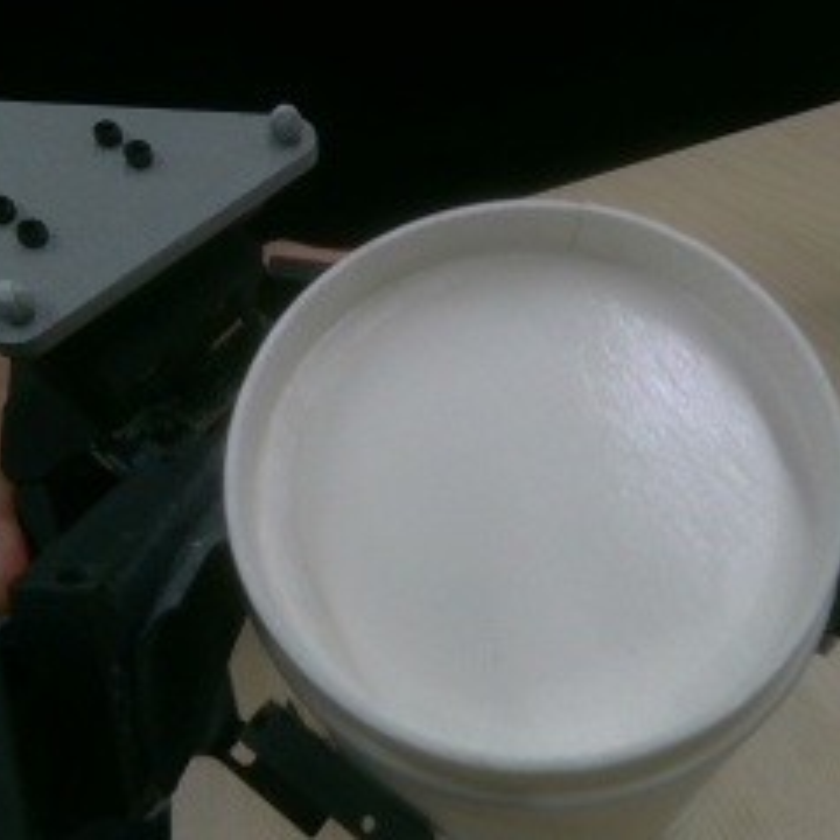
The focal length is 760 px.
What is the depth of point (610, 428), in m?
0.087
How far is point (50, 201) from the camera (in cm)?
12.7
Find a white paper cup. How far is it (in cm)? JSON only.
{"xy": [540, 463], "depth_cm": 8.4}
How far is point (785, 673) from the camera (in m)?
0.073
